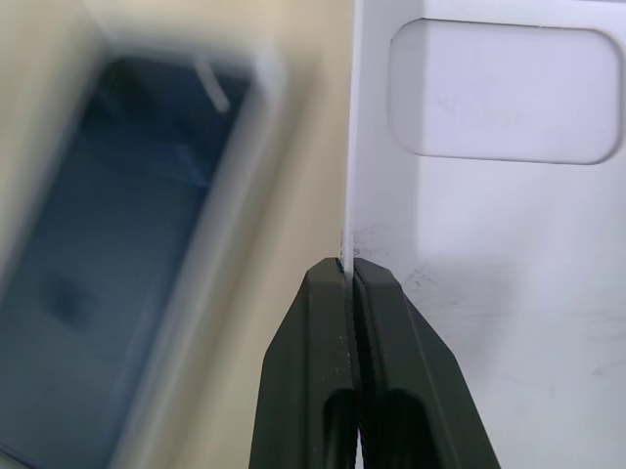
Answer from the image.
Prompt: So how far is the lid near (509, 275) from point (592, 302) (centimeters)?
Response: 2.2 cm

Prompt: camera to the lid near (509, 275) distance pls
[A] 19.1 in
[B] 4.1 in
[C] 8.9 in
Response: B

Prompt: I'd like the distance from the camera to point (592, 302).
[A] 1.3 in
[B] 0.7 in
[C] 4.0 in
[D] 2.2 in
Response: C

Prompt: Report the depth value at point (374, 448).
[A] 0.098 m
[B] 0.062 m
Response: B

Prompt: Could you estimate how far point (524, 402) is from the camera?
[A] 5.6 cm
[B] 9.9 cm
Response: B

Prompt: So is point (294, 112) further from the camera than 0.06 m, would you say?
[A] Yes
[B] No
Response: A

